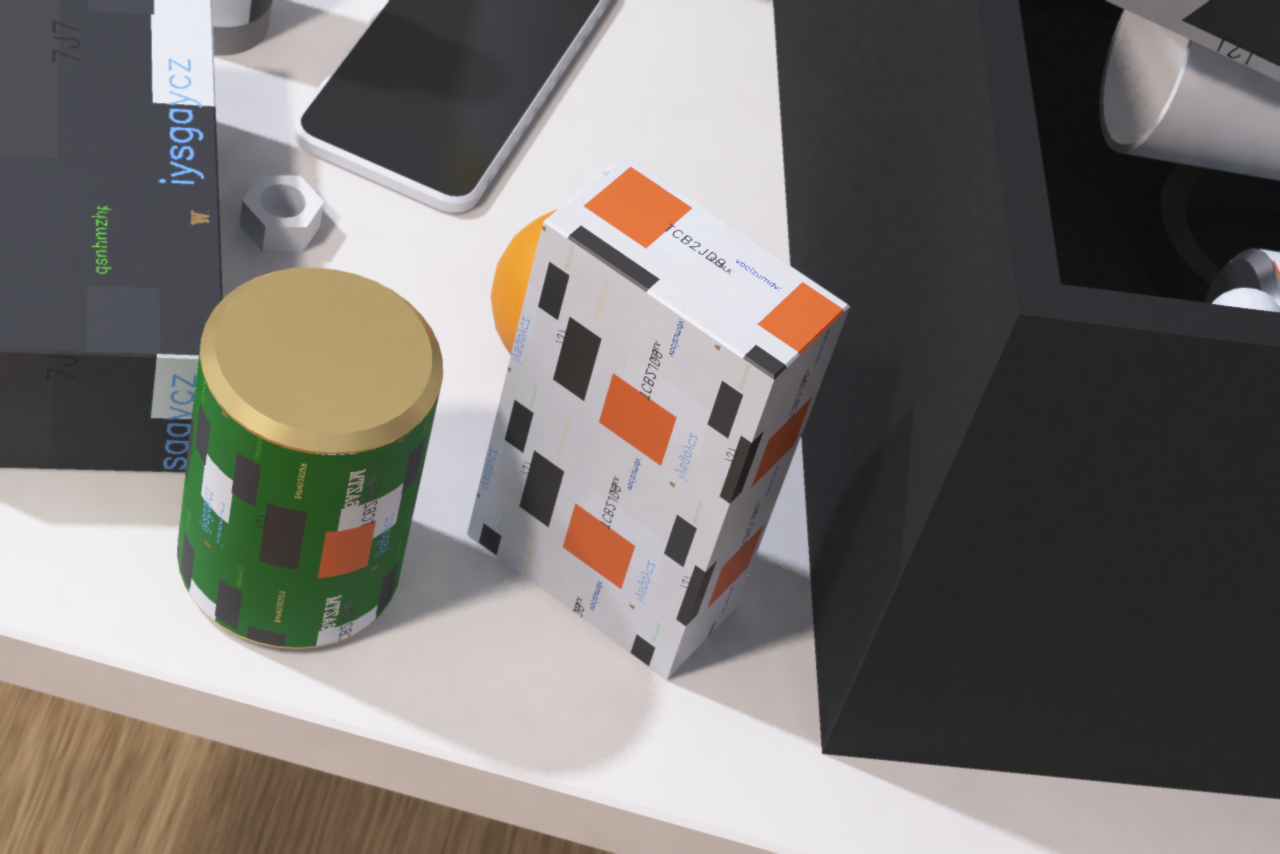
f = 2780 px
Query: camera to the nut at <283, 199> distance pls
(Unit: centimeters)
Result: 102.3 cm
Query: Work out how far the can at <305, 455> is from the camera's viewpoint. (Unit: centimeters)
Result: 82.4 cm
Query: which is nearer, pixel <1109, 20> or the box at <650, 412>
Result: the box at <650, 412>
